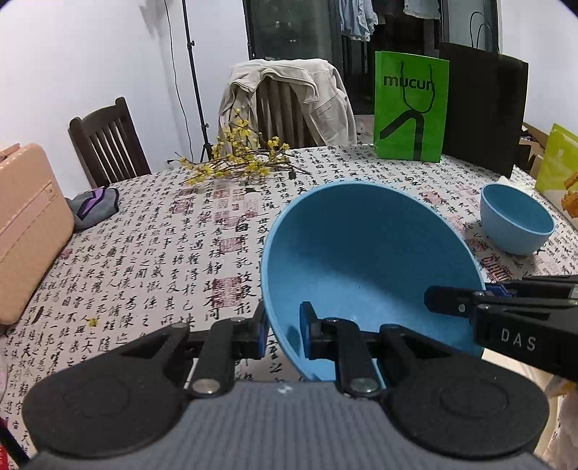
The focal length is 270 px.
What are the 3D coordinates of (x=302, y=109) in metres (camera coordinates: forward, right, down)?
(1.204, 0.078, -0.640)

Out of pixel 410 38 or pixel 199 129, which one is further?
pixel 410 38

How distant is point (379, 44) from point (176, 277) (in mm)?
3732

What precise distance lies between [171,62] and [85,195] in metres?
1.48

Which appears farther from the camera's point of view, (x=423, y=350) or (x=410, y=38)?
(x=410, y=38)

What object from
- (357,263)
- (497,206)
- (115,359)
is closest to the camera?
(115,359)

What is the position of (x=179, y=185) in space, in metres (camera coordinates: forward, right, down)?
(0.615, -0.260, -0.134)

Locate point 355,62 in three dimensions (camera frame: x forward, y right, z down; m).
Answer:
(2.737, 0.854, -2.202)

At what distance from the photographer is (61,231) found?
17.10 inches

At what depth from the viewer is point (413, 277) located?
0.20 metres

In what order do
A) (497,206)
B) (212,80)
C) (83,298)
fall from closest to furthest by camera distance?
(83,298), (497,206), (212,80)

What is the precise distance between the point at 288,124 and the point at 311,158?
28.28 inches

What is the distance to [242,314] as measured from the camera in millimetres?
313

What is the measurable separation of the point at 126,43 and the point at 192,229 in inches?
51.41

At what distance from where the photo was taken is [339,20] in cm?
152.0

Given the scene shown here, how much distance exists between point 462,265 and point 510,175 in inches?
25.99

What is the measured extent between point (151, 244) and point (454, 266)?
0.45 m

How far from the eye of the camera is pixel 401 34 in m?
2.58

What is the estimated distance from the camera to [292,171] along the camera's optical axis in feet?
2.01

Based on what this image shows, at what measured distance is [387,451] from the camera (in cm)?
3.7

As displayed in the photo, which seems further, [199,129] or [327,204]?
[199,129]

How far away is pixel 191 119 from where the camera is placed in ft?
5.37

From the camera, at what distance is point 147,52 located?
1205 millimetres
